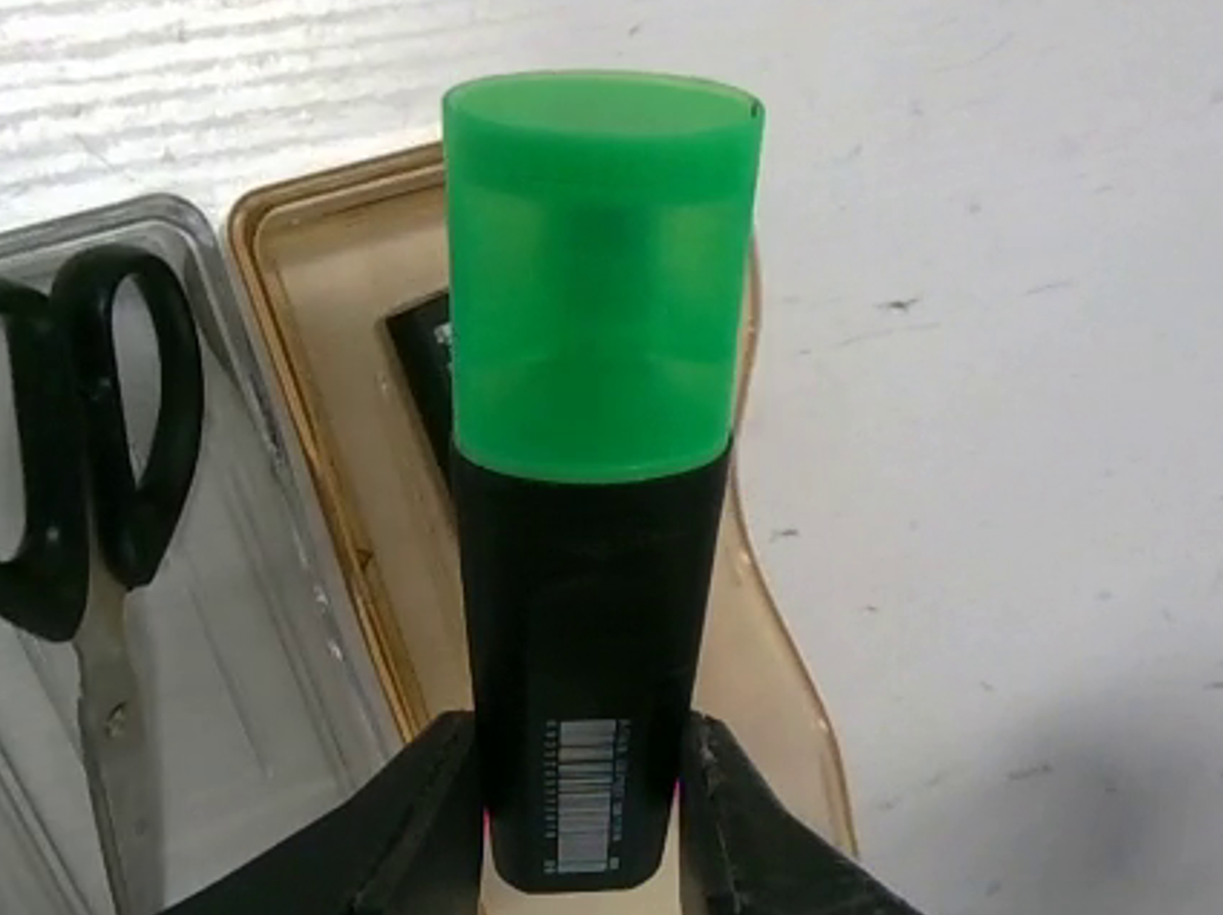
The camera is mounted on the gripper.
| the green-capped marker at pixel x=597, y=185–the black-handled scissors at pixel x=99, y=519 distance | 14.3 centimetres |
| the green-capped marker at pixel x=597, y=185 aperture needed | 2.7 centimetres |
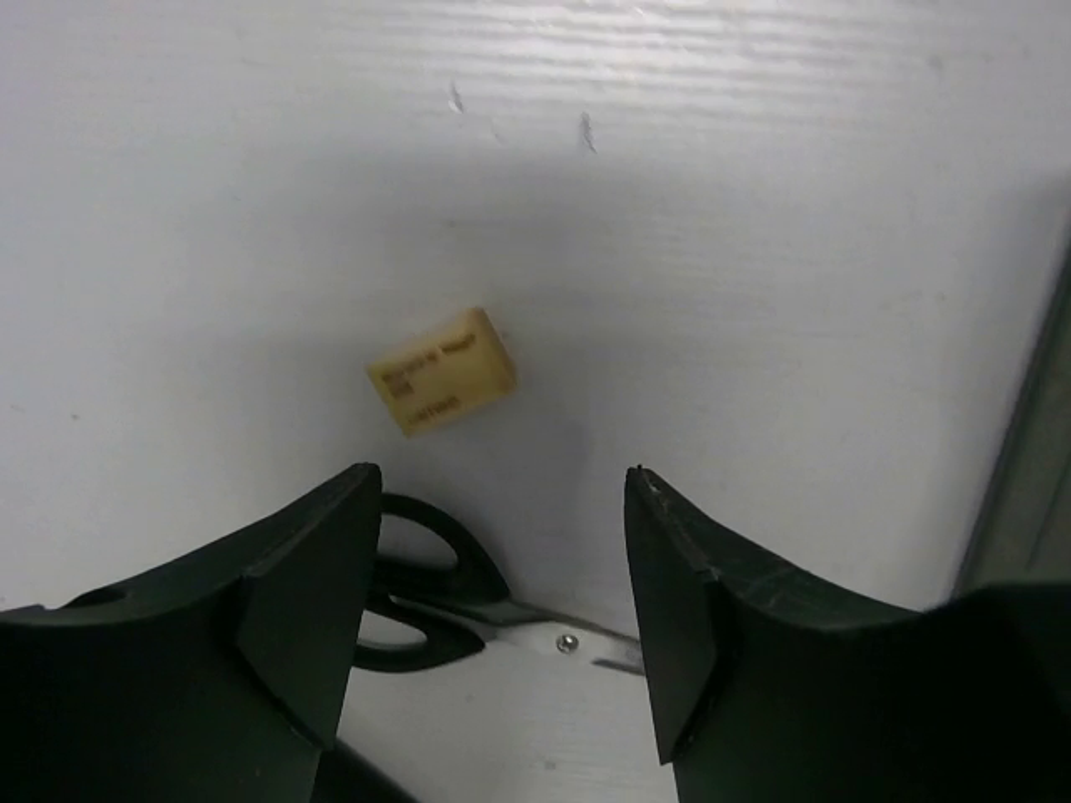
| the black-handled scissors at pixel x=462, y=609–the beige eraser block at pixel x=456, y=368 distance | 8.2 centimetres |
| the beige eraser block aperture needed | 2.3 centimetres |
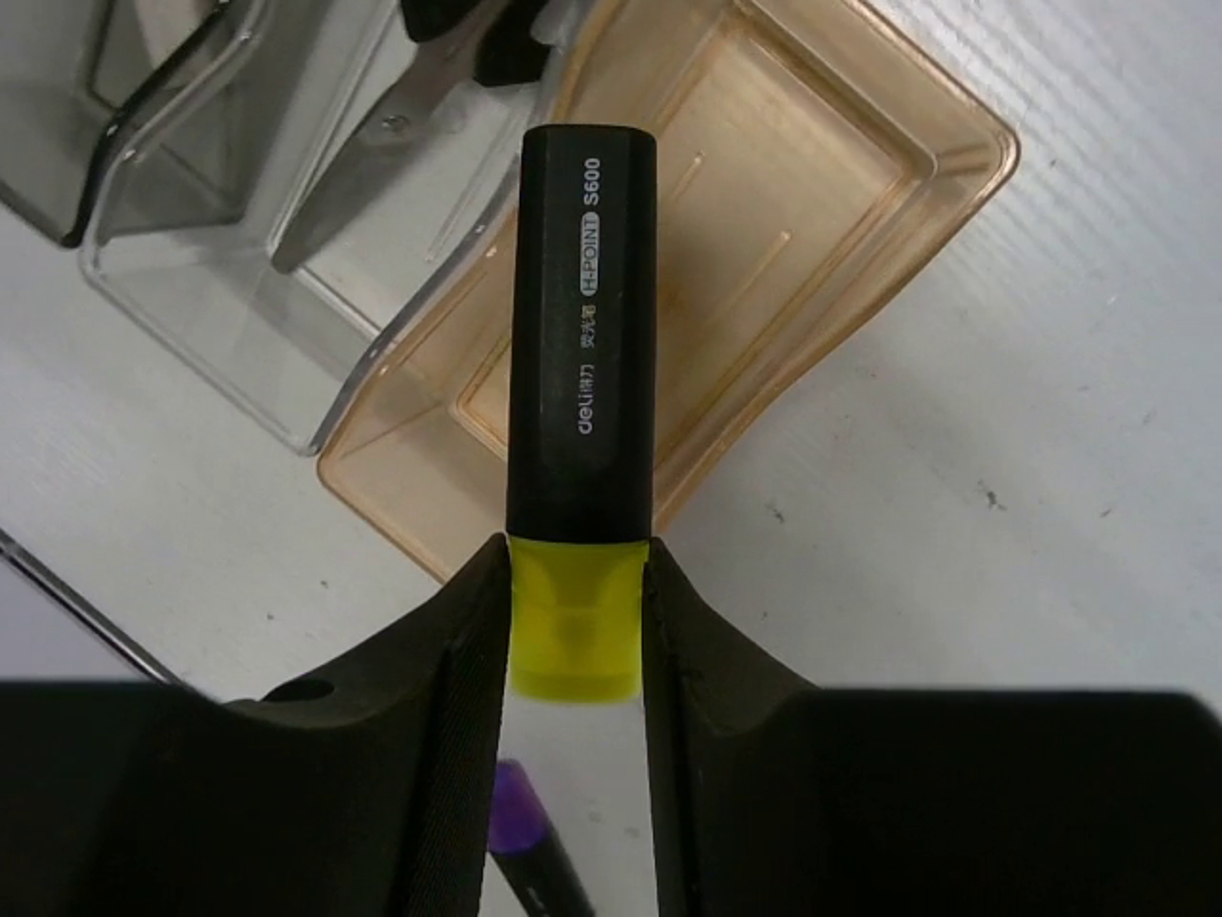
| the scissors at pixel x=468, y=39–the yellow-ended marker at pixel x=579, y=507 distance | 13.2 centimetres |
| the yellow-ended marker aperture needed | 2.6 centimetres |
